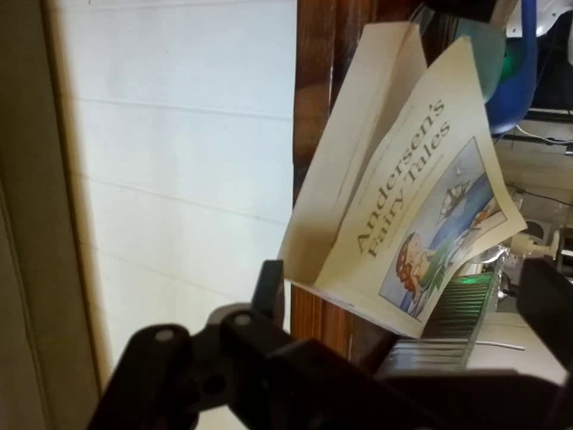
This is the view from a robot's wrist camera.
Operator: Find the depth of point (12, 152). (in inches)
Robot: The depth is 16.7 inches.
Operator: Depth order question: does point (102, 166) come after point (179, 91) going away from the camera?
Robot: Yes.
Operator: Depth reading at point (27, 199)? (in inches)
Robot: It's 17.4 inches away.
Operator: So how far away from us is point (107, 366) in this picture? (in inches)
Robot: It's roughly 21.5 inches from the lens.
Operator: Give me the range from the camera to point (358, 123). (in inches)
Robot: Roughly 8.1 inches from the viewpoint.
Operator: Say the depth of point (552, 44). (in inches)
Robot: Its depth is about 41.6 inches.
